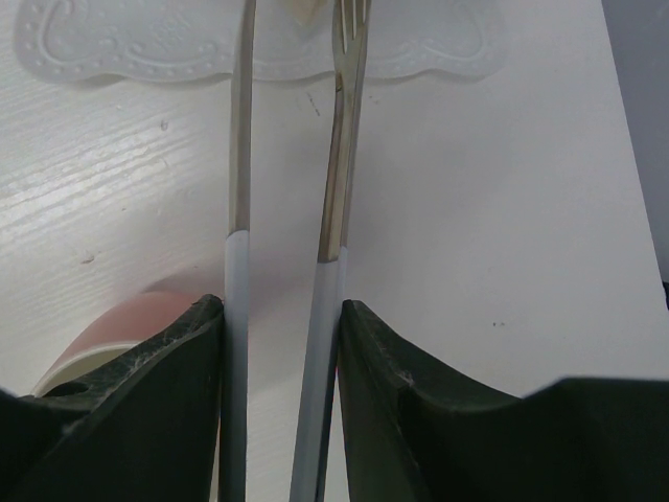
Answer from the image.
Judging by eye, the point at (328, 100) is 25.3 cm from the camera.
Between the point at (328, 100) and the point at (15, 365), the distance is 23.3 cm.
The range from the camera to the point at (310, 177) is 25.8 cm.
Of the point at (498, 292) and the point at (563, 461), the one with the larger depth is the point at (498, 292).
